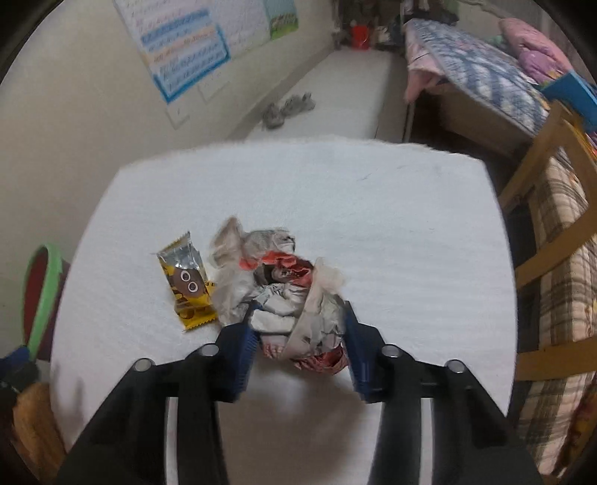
From the camera's viewpoint, the closer of the spot at pixel (287,62) and the spot at pixel (333,235) is the spot at pixel (333,235).
Between the spot at pixel (352,258) and the spot at pixel (430,353), the lens is nearest to the spot at pixel (430,353).
In this photo, of the spot at pixel (120,185) and the white ribbed counter at (392,224), the one closer to the camera is the white ribbed counter at (392,224).
From where the picture was taken, the spot at pixel (381,242) is about 0.16 meters away.
The distance between the lens and the spot at pixel (382,99) is 1.01 meters.
As the crow flies, the spot at pixel (381,242) to the white ribbed counter at (392,224) is 0.02 meters.
